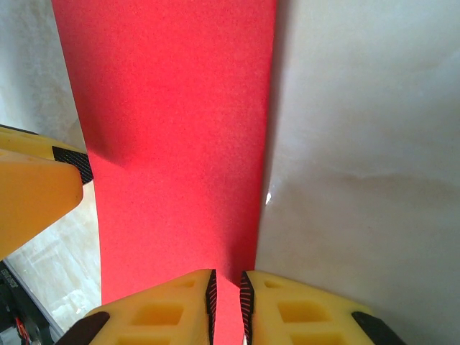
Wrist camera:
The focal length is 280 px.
Prompt: Relative to the TCP, is the red paper at (172, 144) off to the right?
[A] No
[B] Yes
Response: A

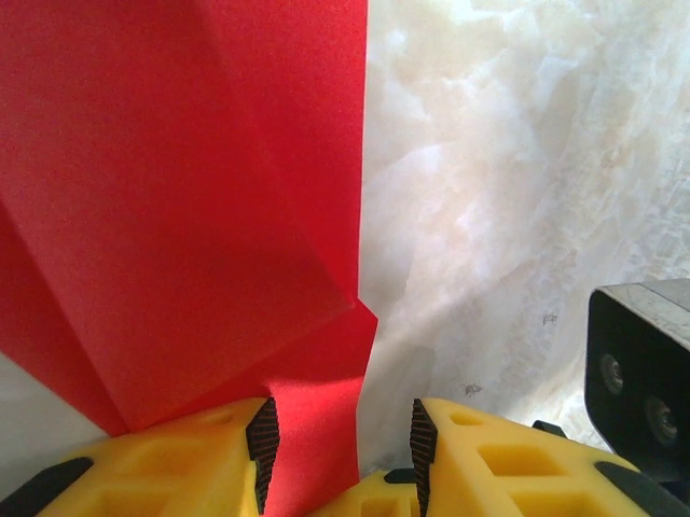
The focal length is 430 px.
Prompt: Relative to the TCP, is the paper at (183, 215) off to the right?
[A] No
[B] Yes
Response: A

